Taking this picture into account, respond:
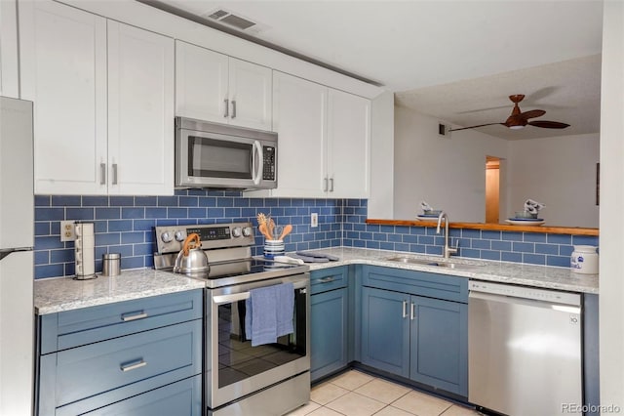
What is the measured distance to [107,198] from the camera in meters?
2.47

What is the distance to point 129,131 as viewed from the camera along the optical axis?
7.36ft

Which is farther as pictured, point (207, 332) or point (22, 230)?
point (207, 332)

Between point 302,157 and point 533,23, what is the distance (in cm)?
164

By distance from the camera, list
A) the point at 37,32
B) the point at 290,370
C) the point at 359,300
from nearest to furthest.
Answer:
the point at 37,32, the point at 290,370, the point at 359,300

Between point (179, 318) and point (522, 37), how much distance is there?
259cm

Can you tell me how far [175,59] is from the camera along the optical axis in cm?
241

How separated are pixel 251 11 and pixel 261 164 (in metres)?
0.89

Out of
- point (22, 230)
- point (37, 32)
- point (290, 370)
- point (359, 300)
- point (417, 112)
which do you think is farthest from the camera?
point (417, 112)

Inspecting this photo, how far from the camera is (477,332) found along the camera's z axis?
2668 mm

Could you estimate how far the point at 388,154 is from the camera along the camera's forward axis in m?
4.00

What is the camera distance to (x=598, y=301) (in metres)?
2.27

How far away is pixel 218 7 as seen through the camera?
7.68 ft

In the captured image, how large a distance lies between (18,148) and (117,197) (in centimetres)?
97

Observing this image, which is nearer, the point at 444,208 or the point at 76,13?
the point at 76,13

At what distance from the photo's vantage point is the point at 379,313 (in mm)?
3146

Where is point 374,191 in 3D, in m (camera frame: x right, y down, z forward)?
(0.55, -0.14, 3.86)

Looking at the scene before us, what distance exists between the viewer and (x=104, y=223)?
8.07ft

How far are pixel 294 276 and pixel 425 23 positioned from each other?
5.47ft

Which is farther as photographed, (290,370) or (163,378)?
(290,370)

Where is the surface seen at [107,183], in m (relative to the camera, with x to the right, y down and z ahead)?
(-1.01, -0.12, 2.17)

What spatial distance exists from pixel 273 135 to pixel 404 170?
2.55 metres

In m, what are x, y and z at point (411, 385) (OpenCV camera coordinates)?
(0.69, 1.23, 3.05)
